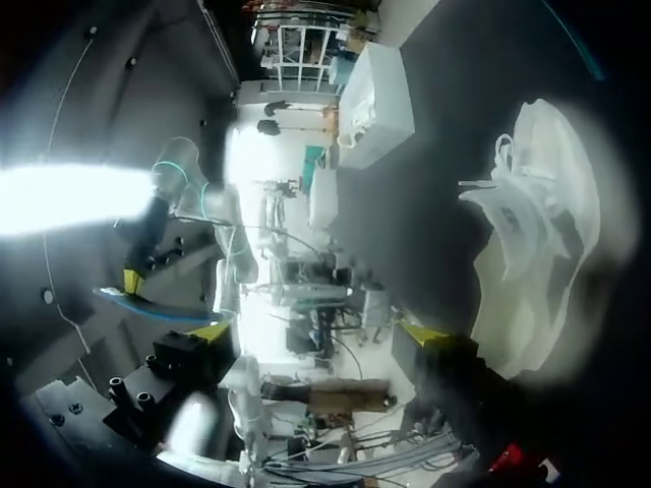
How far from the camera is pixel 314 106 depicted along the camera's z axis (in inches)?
169.41

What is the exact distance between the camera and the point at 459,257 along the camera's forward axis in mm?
299

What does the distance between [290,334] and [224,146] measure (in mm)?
4831

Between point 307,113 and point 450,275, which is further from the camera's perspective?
point 307,113

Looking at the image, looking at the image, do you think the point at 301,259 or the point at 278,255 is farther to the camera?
the point at 301,259

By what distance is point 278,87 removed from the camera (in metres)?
4.153

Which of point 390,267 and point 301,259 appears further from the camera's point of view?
point 301,259

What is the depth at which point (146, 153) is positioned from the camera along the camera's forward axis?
7.335 ft

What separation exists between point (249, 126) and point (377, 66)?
491.0 centimetres

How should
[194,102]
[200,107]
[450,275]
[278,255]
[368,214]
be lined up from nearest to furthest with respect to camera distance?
[450,275]
[368,214]
[278,255]
[194,102]
[200,107]

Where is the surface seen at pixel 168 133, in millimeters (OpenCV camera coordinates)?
(-2585, -1919, 2651)

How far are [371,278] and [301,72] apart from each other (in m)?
4.420

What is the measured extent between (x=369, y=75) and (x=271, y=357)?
19.710 ft

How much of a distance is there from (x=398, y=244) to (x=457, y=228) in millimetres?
224

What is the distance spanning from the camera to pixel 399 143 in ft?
1.592

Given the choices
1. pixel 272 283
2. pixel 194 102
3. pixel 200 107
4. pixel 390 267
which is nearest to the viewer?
pixel 390 267

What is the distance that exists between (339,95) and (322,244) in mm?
3538

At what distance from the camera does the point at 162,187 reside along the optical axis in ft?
1.128

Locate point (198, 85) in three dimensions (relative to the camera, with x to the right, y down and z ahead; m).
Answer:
(-2.482, -3.300, 3.005)

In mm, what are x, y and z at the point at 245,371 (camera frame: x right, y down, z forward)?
(-220, 381, 541)

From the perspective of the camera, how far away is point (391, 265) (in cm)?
56.6

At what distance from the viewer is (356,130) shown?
0.565m

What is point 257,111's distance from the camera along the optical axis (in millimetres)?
4264
